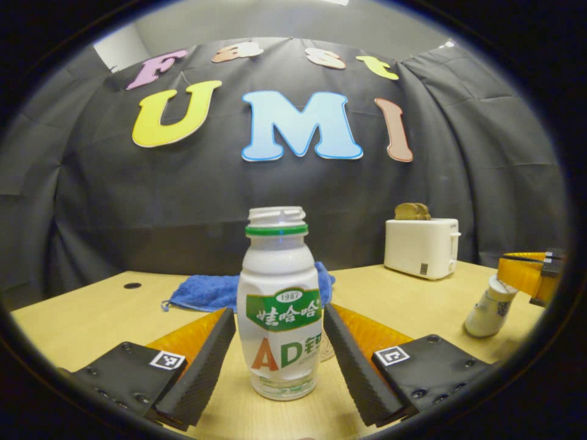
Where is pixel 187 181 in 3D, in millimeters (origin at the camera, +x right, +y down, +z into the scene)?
(-312, -134, 510)

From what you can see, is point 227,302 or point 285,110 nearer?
point 227,302

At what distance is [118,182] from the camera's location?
1.560 feet

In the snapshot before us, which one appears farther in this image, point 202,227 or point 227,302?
point 202,227

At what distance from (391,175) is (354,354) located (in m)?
0.650

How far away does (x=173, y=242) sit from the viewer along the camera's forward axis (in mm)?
510

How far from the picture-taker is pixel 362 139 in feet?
1.883

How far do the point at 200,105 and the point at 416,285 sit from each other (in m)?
0.888

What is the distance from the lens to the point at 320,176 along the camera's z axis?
0.551m

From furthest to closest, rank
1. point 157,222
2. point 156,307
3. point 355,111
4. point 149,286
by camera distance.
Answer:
point 355,111 → point 157,222 → point 149,286 → point 156,307

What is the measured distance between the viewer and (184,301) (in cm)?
31.6

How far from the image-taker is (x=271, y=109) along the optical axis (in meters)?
0.536

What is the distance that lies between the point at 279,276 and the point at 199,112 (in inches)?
26.52

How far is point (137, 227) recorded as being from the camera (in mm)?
492

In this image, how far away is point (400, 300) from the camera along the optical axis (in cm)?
33.0

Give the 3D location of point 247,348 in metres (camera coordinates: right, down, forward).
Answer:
(-0.030, 0.104, 0.109)

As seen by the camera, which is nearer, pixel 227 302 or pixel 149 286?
pixel 227 302

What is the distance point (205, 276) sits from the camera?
45.6 cm

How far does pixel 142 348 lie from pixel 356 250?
23.24 inches

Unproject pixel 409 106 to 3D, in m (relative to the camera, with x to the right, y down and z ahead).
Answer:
(0.550, -0.585, 0.626)

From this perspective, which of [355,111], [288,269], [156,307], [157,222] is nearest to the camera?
[288,269]

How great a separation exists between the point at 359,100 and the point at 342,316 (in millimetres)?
779

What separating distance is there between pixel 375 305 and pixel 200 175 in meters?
0.583
